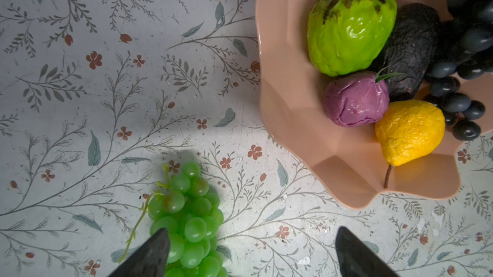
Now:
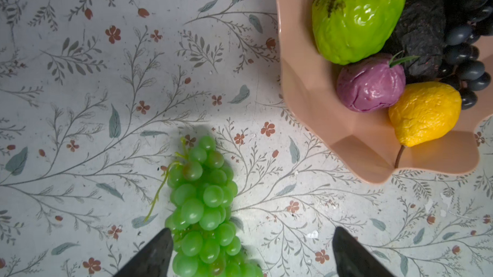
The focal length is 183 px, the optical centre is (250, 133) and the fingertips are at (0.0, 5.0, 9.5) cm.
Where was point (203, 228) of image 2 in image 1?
[184, 266]
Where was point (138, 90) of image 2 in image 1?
[119, 116]
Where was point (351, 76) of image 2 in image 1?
[338, 88]
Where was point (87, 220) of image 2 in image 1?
[62, 255]
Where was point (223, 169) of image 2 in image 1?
[207, 197]
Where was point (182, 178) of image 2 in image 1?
[163, 211]
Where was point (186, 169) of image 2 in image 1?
[167, 200]
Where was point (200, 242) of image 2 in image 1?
out of view
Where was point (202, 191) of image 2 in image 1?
[184, 225]
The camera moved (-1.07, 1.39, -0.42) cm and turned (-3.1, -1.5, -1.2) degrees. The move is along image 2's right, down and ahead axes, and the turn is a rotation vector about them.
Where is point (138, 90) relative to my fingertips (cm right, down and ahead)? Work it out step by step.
Same point in image 1: (119, 116)
Lens distortion: small, but non-square pixels can throw off triangulation
Estimated depth ≈ 20.6 cm
Right of the camera ≈ -12.7 cm
Down from the camera ≈ -4.5 cm
From the fingertips = (right, down, depth) - fingertips = (-12.7, -4.5, 20.6) - (0.0, 5.0, 9.5) = (-12.7, -9.5, 11.1) cm
Between the fingers? no
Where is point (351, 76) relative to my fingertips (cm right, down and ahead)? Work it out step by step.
Same point in image 1: (338, 88)
Lens distortion: small, but non-square pixels can throw off triangulation
Estimated depth ≈ 18.0 cm
Right of the camera ≈ 9.9 cm
Down from the camera ≈ -5.2 cm
From the fingertips = (right, down, depth) - fingertips = (9.9, -5.2, 18.0) - (0.0, 5.0, 9.5) = (9.9, -10.2, 8.5) cm
Between the fingers? no
